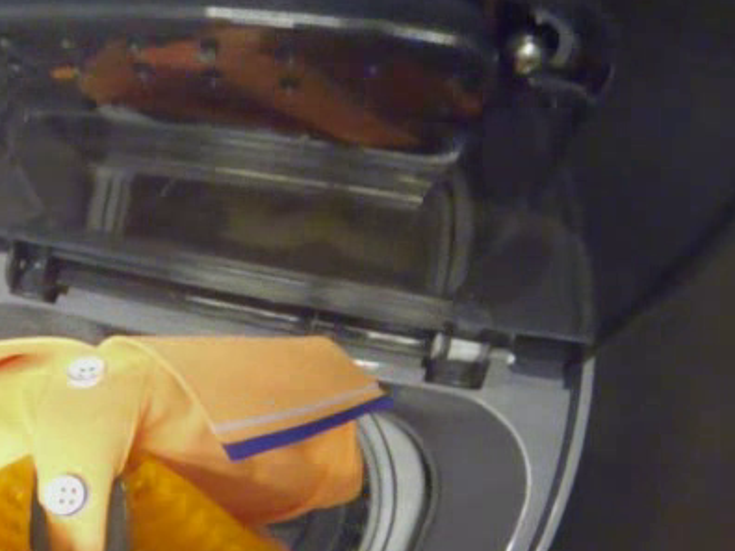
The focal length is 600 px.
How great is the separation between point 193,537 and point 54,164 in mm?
164

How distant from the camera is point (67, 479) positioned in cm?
11.4

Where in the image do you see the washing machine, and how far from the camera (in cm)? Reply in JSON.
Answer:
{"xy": [511, 472], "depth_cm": 26.6}

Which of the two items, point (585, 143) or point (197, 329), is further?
point (197, 329)

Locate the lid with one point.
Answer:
(253, 102)

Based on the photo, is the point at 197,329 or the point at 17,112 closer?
the point at 17,112

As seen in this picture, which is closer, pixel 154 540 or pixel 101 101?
pixel 154 540

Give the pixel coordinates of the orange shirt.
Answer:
[141,414]

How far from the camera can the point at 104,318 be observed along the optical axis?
259 mm

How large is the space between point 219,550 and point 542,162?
14.8cm

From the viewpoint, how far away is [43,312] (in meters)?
0.26

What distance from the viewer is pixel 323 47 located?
0.465ft

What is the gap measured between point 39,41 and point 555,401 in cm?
27.3

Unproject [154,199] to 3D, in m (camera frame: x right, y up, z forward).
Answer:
(-0.079, 0.033, 0.211)

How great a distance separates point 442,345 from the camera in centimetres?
26.8

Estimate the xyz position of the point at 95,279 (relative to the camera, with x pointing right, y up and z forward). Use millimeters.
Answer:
(-128, -3, 263)

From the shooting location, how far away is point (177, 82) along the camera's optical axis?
155 mm

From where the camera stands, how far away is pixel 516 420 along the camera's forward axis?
10.59 inches

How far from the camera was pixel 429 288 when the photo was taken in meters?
0.25

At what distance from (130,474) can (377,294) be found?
14.6cm
